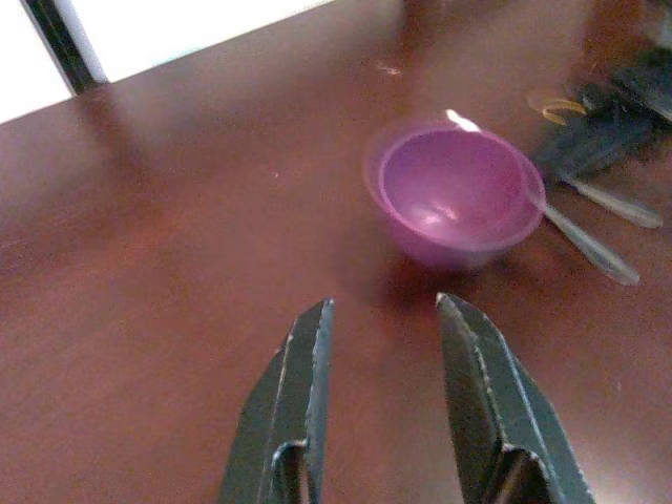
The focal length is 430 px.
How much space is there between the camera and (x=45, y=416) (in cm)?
22.8

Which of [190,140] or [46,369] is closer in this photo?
[46,369]

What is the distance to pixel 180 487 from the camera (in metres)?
0.205

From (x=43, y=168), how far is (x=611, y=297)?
47.1 cm

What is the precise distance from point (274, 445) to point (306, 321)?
0.033m

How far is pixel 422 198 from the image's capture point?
0.978ft

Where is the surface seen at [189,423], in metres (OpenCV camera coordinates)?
(-0.079, 0.091, 0.224)

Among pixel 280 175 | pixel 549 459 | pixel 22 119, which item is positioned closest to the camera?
pixel 549 459

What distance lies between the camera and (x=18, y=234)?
1.078 feet

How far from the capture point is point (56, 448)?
217mm

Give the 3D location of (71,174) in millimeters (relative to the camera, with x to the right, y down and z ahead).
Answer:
(-241, -68, 382)

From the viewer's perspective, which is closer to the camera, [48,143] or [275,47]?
[48,143]

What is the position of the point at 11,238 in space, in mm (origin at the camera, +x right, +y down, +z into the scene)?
(-251, -9, 325)

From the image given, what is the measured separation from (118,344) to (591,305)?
0.291 meters

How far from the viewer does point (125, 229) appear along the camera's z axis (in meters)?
0.332

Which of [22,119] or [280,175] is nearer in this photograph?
[280,175]

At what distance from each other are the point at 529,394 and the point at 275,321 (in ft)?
0.681

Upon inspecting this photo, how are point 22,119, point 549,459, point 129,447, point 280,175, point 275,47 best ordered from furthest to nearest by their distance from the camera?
point 275,47, point 22,119, point 280,175, point 129,447, point 549,459

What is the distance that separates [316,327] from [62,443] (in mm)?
205

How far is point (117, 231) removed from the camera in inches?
13.03

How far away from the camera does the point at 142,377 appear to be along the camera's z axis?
24.2 centimetres

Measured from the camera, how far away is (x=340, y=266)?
296 mm

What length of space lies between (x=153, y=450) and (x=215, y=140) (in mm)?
289
